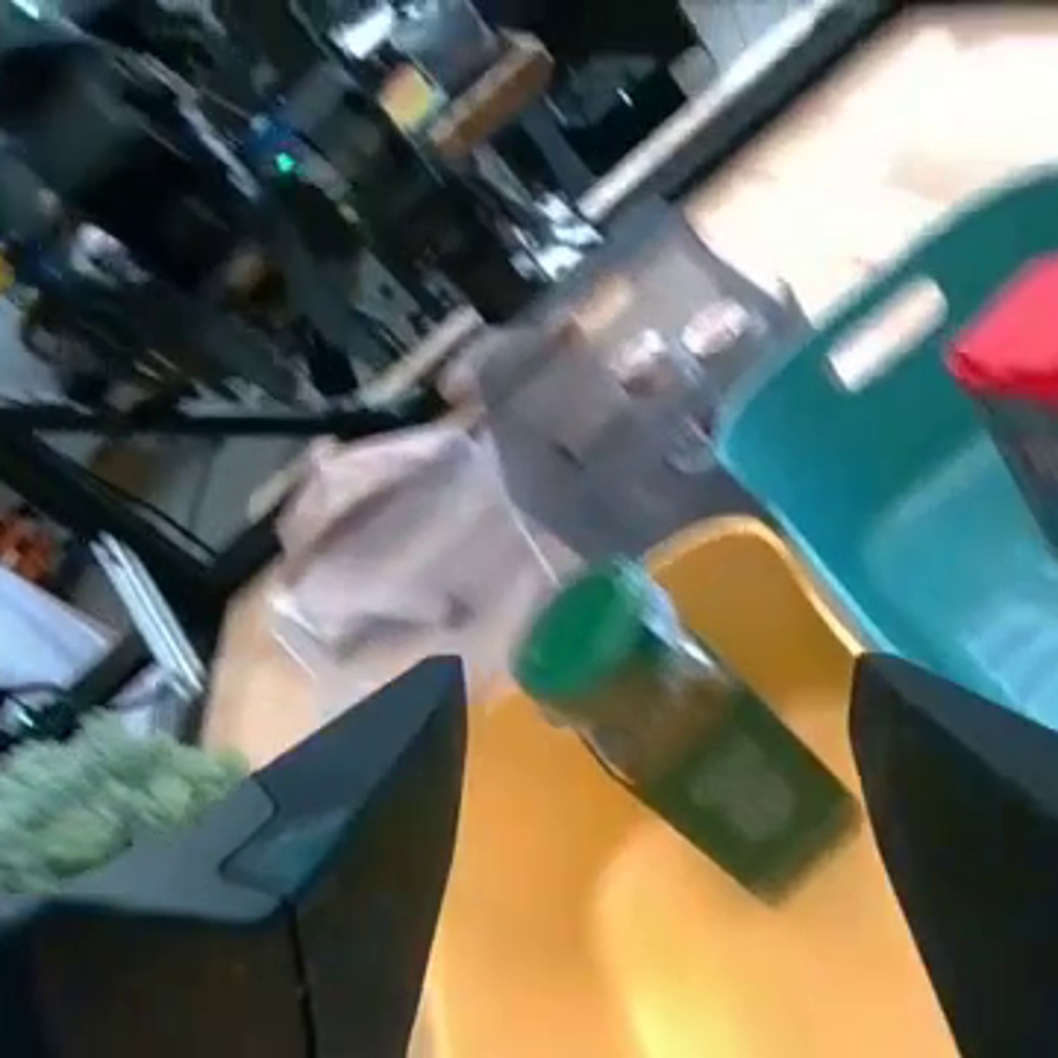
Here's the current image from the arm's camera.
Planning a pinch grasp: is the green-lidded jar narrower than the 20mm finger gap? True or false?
False

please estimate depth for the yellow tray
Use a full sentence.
The depth of the yellow tray is 314mm.

